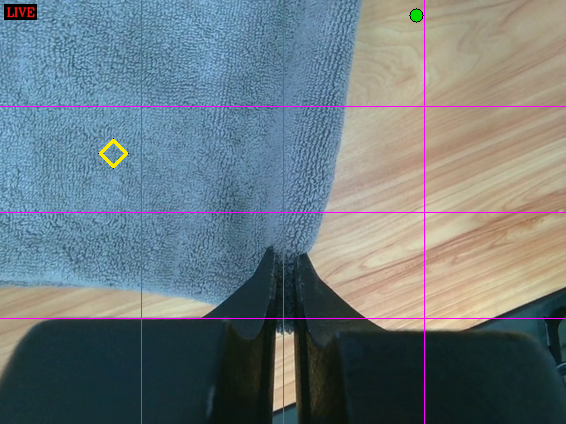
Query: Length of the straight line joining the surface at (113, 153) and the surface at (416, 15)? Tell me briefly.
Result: The distance of the surface at (113, 153) from the surface at (416, 15) is about 0.166 m.
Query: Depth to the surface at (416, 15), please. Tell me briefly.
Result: Looking through the camera, the surface at (416, 15) is about 0.177 m away.
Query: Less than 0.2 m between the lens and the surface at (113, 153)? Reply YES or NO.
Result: YES
